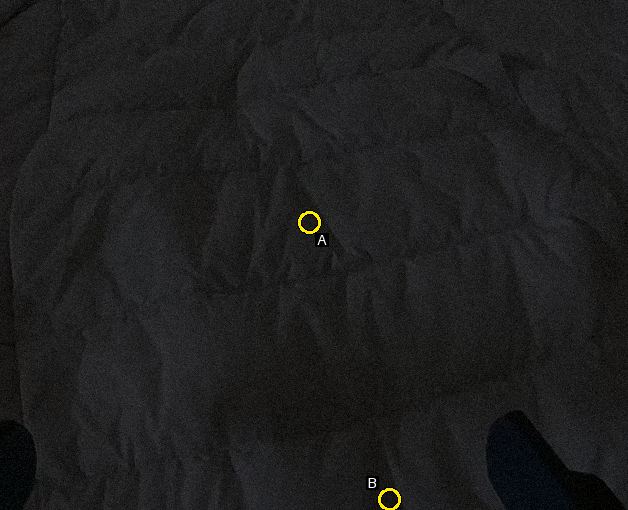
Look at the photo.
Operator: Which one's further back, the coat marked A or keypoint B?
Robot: coat marked A
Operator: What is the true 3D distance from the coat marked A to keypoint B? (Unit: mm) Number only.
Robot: 81
